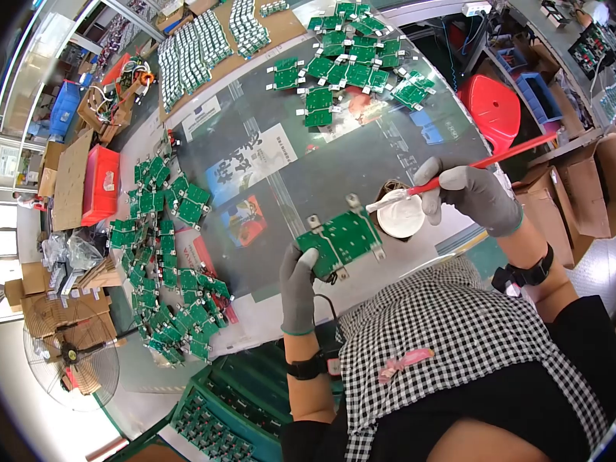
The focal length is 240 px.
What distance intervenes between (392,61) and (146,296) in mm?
1124

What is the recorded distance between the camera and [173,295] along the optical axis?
0.729 meters

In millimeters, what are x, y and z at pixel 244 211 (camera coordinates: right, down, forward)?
(-175, -53, 632)

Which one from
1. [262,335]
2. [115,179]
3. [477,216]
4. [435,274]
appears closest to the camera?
[477,216]

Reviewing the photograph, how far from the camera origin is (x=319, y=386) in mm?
328

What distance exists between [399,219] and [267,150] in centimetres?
38.4

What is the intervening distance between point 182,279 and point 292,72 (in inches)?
27.79

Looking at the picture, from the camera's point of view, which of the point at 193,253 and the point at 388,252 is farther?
the point at 193,253

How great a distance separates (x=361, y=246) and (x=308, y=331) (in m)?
0.157

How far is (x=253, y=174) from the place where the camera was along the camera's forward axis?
62.1 cm

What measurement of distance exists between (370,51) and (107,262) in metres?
1.583

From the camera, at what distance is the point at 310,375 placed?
33.2 centimetres

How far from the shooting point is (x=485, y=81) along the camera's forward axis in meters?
0.676

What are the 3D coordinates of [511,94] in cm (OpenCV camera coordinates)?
(92.5, -62.0, 64.1)

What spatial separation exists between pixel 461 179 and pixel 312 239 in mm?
227

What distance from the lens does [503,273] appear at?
0.828 ft

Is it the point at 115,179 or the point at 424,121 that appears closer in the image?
the point at 424,121

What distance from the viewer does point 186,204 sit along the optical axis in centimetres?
64.3

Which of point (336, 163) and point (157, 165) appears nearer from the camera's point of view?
point (336, 163)

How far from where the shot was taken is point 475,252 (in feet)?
3.664

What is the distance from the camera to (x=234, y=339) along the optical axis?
0.655 meters

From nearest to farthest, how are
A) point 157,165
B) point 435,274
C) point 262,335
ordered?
point 435,274, point 262,335, point 157,165

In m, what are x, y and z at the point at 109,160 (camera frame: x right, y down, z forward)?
(-0.937, -0.314, 0.780)
